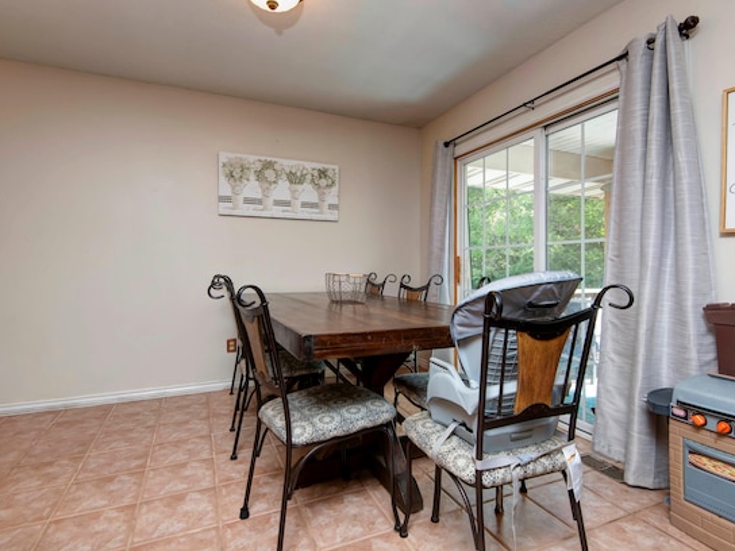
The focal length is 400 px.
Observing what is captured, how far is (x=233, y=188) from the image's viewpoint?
11.0 feet

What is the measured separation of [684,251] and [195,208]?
3207 millimetres

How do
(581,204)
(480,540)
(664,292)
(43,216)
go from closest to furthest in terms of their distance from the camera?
(480,540) < (664,292) < (581,204) < (43,216)

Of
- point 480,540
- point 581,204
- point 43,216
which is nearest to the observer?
point 480,540

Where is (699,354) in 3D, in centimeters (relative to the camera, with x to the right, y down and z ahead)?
(137, 33, 160)

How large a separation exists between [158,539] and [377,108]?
3.33 m

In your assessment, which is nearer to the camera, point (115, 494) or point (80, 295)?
point (115, 494)

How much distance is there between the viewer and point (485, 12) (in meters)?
2.18

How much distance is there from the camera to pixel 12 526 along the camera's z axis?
1.60 meters

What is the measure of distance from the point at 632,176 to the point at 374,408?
1593mm

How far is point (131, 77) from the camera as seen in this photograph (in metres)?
3.06

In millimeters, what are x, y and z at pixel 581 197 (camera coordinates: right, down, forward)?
(1296, -471, 2360)

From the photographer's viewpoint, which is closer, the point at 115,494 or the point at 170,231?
the point at 115,494

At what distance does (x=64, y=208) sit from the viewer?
2.96 metres

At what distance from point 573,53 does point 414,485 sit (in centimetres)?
253

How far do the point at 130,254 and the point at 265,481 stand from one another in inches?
83.8

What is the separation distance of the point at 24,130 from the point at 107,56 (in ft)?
2.59

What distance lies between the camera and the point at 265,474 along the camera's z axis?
1.93 meters

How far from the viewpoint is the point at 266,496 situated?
176 centimetres

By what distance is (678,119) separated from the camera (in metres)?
1.65

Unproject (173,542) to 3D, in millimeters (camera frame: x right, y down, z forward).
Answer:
(-697, 963, 1478)

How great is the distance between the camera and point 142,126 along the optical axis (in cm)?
313

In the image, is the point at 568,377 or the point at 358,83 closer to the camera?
the point at 568,377
